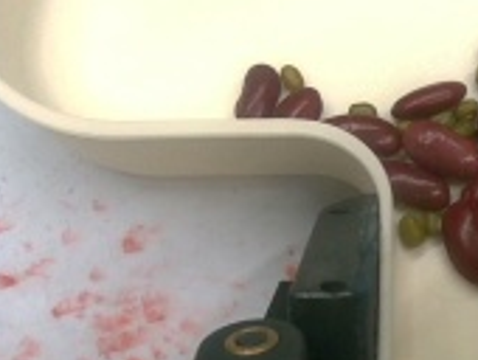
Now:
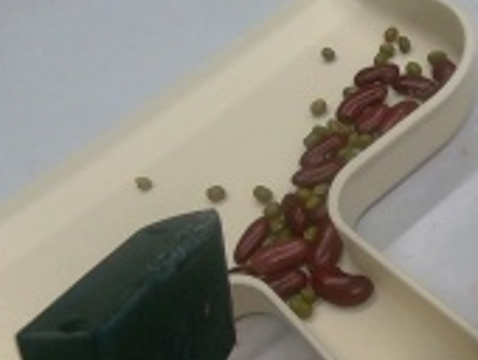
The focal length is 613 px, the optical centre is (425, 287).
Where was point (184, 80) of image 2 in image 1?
out of view
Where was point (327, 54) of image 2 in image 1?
out of view
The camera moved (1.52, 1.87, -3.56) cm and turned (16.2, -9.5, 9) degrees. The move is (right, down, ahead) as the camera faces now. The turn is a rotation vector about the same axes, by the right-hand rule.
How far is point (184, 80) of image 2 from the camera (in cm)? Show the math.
Same point in image 1: out of view, so can't triangulate
Depth by eye ≈ 21.6 cm
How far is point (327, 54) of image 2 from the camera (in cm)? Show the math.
Same point in image 1: out of view, so can't triangulate
Depth by eye ≈ 20.6 cm
